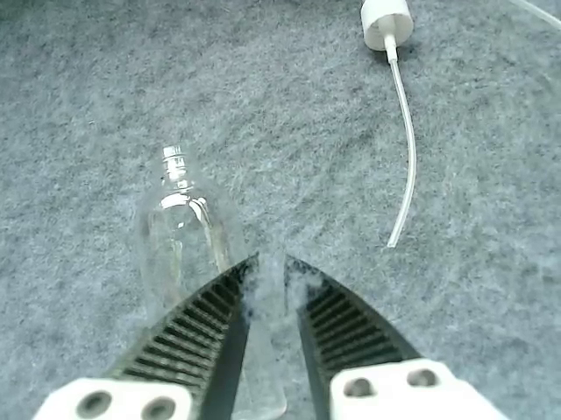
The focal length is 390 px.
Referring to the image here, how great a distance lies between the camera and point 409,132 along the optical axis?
18.3 cm

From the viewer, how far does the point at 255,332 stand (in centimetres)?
16.3

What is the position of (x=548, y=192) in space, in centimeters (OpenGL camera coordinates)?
(11.2, 0.8, -16.6)

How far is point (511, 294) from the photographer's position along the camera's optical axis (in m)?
0.156

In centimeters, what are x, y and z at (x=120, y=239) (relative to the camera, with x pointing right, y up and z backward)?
(-7.6, -1.4, -18.7)

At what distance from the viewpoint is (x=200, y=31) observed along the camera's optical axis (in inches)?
8.74

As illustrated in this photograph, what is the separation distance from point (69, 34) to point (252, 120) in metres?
0.132

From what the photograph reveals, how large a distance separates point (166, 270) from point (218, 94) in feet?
0.307

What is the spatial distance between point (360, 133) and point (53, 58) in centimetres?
18.4

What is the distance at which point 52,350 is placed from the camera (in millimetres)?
175

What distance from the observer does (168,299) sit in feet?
0.569

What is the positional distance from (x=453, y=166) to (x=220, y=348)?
0.437ft

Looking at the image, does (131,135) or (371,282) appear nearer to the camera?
(371,282)

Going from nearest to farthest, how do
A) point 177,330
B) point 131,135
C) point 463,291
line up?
point 177,330 < point 463,291 < point 131,135

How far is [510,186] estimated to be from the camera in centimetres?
16.9

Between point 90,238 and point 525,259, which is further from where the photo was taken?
point 90,238

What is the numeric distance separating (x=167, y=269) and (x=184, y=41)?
0.128 metres

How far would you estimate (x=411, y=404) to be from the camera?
0.231ft

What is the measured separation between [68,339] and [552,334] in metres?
0.198

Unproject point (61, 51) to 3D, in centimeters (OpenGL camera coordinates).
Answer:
(-12.8, 9.3, -23.2)

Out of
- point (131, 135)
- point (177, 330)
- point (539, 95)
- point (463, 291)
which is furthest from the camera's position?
point (131, 135)

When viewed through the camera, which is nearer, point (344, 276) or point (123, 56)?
point (344, 276)

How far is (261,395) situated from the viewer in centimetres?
15.7
